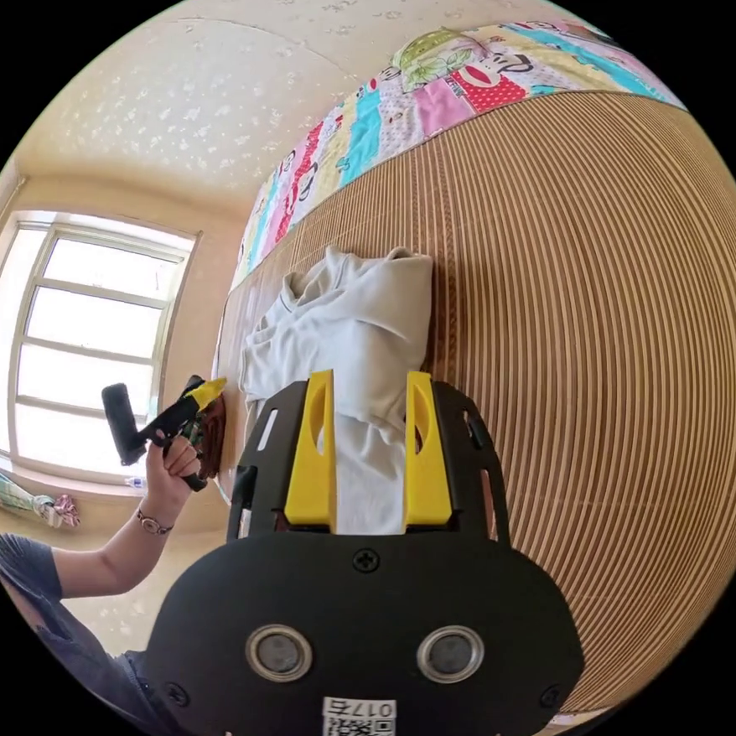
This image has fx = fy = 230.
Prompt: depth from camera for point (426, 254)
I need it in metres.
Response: 0.247

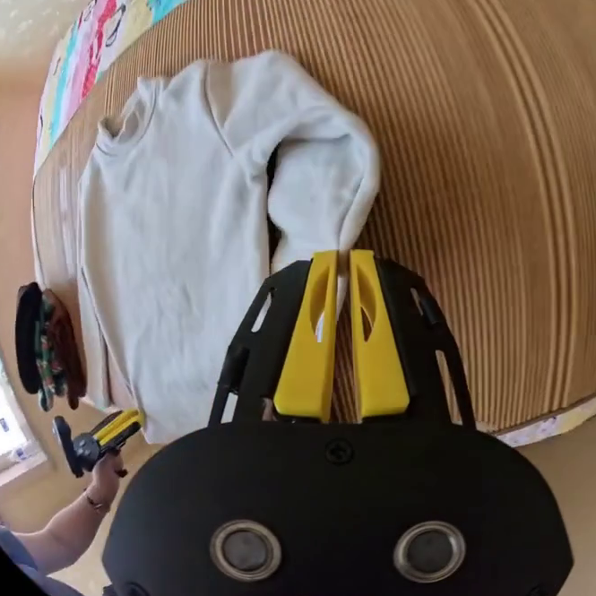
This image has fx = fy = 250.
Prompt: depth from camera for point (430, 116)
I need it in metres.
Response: 0.163

